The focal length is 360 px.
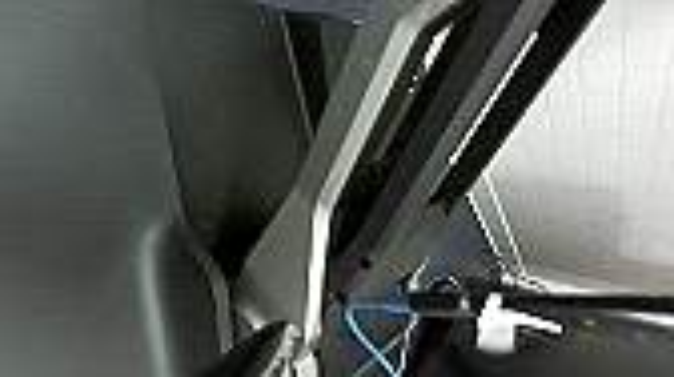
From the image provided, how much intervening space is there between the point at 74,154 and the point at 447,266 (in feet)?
4.860

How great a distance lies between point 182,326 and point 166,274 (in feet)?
0.134

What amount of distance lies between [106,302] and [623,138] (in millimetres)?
1239

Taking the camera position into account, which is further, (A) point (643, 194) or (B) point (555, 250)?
(B) point (555, 250)

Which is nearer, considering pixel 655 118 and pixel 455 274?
pixel 655 118

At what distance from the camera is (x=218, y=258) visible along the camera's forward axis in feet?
1.073

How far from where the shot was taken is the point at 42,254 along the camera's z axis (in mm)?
214

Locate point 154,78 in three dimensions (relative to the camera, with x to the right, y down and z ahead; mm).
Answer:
(-131, -88, 264)

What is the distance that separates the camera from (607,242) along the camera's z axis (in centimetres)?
150.4

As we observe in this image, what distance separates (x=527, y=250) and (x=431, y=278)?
820mm

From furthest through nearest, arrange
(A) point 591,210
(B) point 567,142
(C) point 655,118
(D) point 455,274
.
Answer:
(D) point 455,274
(A) point 591,210
(B) point 567,142
(C) point 655,118

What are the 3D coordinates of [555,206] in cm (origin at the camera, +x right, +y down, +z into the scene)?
(89.0, 3.4, 143.0)

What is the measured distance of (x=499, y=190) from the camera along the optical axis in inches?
58.93

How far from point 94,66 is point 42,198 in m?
0.092

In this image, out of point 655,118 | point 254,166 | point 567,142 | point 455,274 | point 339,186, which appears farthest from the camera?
point 455,274

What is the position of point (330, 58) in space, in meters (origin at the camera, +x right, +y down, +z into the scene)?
(-0.002, -0.160, 0.411)

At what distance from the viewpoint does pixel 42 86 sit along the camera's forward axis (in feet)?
0.709

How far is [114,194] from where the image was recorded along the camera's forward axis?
0.800ft

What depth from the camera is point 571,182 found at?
1.261m

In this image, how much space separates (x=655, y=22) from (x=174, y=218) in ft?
2.967

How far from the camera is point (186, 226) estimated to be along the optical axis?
0.272 metres

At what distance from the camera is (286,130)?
0.401 meters

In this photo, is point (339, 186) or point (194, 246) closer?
point (339, 186)
